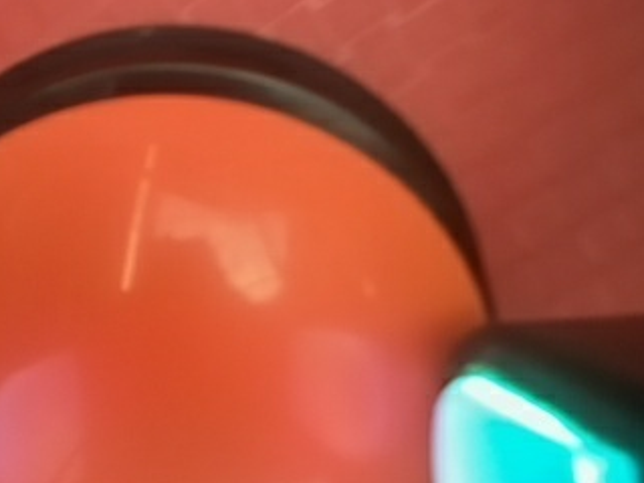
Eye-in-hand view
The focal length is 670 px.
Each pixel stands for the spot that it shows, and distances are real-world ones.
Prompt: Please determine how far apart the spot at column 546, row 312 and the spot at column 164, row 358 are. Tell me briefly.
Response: approx 6.3 centimeters

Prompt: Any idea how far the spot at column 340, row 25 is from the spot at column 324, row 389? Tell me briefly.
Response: Best guess: 5.0 centimeters.

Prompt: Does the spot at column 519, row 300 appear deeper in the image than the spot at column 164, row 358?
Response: yes

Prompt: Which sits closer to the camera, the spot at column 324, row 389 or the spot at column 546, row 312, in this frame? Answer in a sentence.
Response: The spot at column 324, row 389 is closer to the camera.

